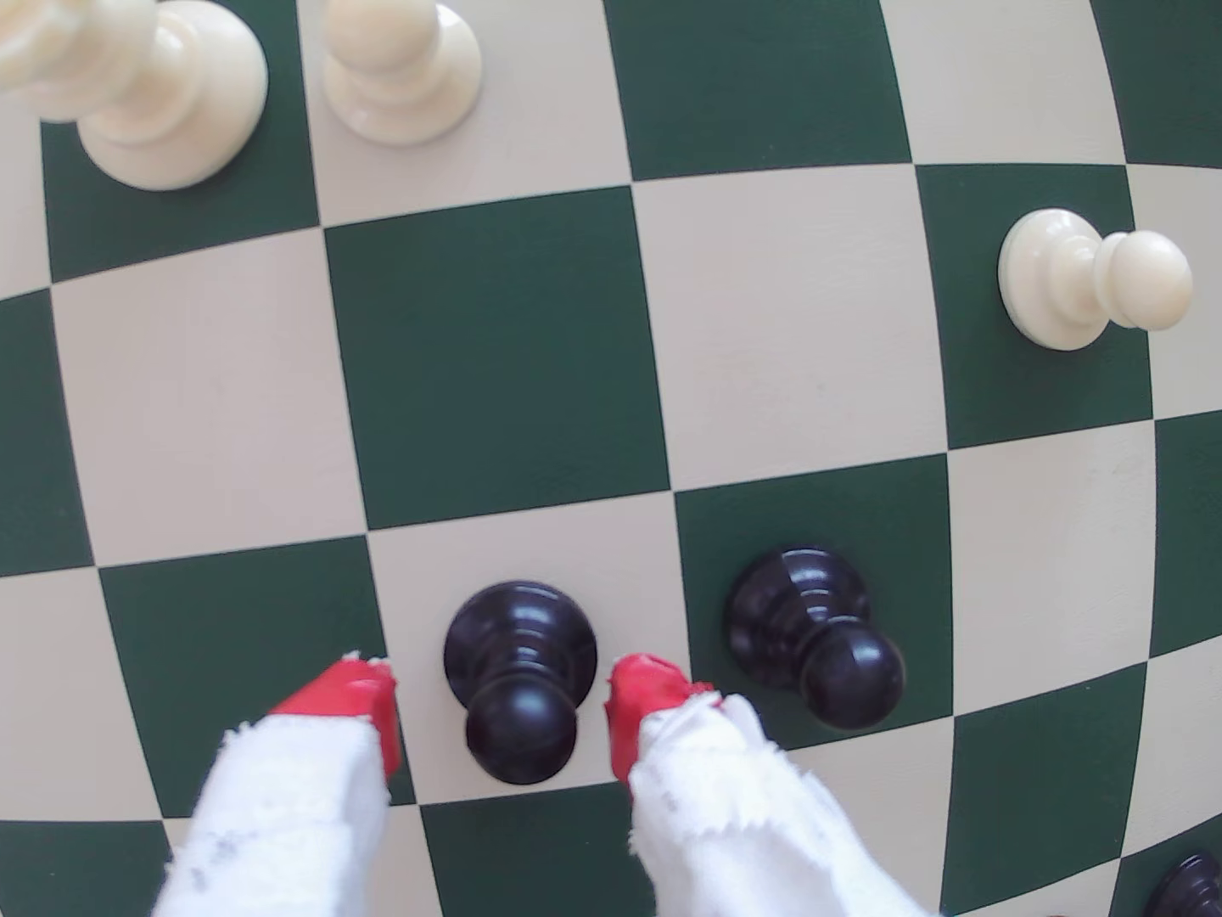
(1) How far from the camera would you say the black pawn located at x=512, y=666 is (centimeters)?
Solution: 10.8 centimeters
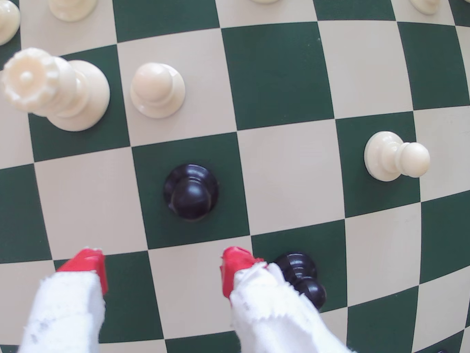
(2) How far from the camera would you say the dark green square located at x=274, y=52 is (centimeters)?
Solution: 14.4 centimeters
